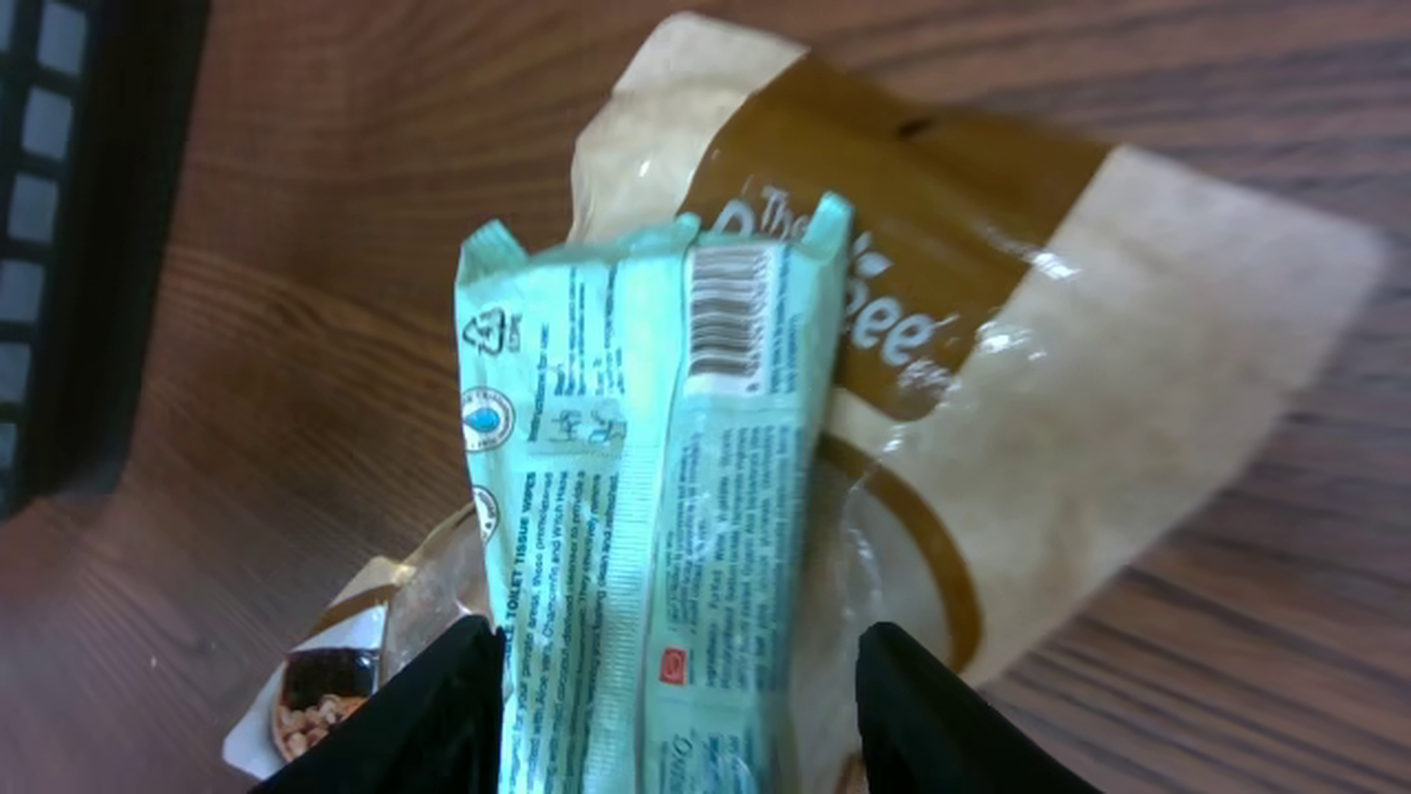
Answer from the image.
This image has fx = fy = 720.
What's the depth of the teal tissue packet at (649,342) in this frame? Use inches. Its depth is about 5.1 inches.
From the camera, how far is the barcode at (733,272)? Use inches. 5.0 inches.
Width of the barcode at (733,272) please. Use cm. I'd estimate 1.4 centimeters.
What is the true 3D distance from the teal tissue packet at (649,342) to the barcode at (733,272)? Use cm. About 2.0 centimeters, straight-line.
